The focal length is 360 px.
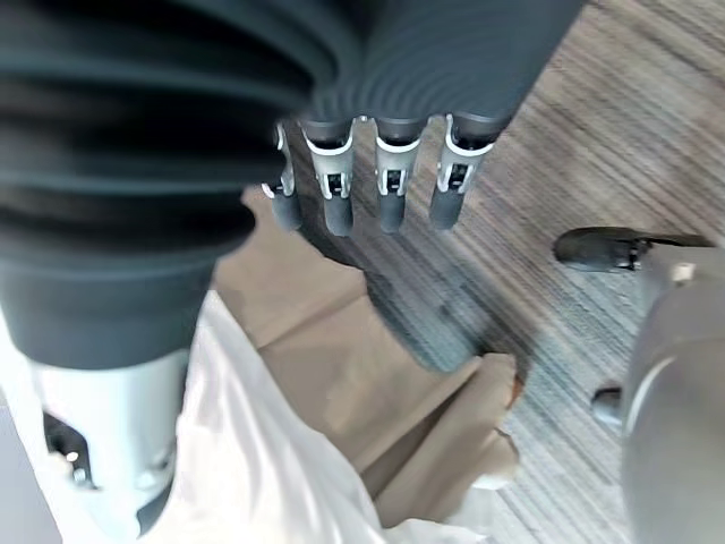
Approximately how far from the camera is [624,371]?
54.8 centimetres

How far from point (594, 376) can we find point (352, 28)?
0.676 m

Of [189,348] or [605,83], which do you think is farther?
[605,83]

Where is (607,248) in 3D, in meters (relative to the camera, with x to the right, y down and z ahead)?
(0.365, -0.057, 0.497)

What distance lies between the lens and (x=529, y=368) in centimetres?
62.4

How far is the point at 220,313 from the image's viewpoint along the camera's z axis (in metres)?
0.411

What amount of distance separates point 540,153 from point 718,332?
1.365 ft

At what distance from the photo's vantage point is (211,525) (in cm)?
31.4

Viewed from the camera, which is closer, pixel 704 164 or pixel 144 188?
pixel 144 188

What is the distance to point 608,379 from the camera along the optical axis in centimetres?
56.2

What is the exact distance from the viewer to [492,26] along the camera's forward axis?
64 mm

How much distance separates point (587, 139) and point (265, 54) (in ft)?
2.043

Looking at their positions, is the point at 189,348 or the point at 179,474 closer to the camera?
the point at 189,348

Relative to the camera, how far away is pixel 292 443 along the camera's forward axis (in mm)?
355

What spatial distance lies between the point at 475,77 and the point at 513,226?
1.902ft

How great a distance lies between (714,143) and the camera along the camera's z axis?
0.449 m

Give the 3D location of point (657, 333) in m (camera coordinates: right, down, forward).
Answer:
(0.228, 0.032, 0.260)
